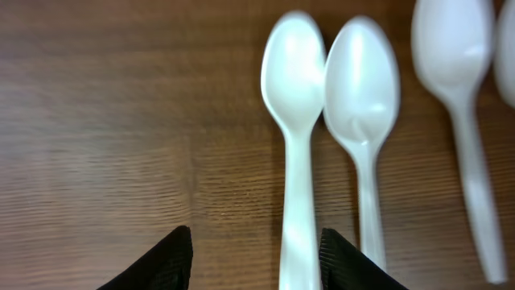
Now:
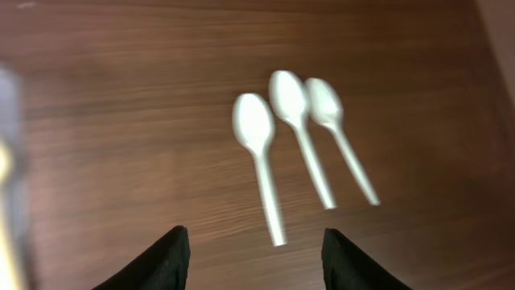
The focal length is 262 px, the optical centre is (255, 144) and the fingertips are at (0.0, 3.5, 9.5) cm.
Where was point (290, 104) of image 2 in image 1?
[450, 54]
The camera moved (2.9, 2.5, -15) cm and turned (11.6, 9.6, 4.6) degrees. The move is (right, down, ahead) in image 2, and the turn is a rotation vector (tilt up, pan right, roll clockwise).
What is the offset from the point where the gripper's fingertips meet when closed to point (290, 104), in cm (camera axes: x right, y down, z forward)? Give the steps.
In image 1: (450, 54)
Lens distortion: small
With the camera's turn undone = (450, 54) rotated by (-11.6, -9.6, -4.6) degrees = (377, 104)
Parallax in x = 377 - 290 = 87 px
Pixels from centre = 377 - 255 = 122 px
Depth = (focal length × move right - pixels from centre × move ahead) / parallax = (262 × 2.9 - 122 × (-15)) / 87 = (759.8 - (-1830)) / 87 = 2589.8 / 87 = 29.8 cm
Right of the camera = (x - centre x) × depth / focal length = (290 - 255) × 29.8 / 262 = 4.0 cm
Down from the camera = (y - centre y) × depth / focal length = (104 - 144) × 29.8 / 262 = -4.5 cm
From the fingertips = (right, down, depth) - fingertips = (4.0, -4.5, 29.8) - (0.0, 3.5, 9.5) = (4.0, -8.0, 20.3) cm
If I closed now, would that point be between the fingertips? no
